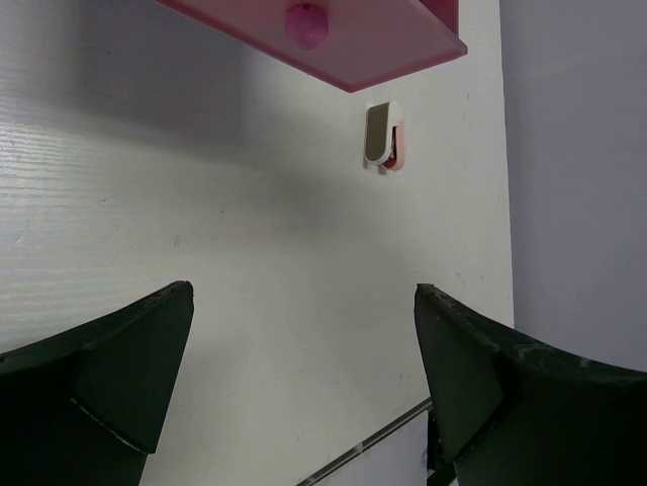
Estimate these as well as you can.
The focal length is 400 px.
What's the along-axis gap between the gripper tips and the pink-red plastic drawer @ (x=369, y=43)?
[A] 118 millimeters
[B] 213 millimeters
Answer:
A
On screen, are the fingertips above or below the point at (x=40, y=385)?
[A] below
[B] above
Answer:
B
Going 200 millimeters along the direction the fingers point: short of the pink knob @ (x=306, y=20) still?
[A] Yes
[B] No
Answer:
B
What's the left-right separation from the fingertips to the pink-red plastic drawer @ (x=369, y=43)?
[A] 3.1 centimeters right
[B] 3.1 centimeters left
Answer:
A
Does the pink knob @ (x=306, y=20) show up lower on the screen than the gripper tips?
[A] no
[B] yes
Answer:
A
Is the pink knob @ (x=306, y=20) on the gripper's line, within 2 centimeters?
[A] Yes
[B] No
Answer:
B
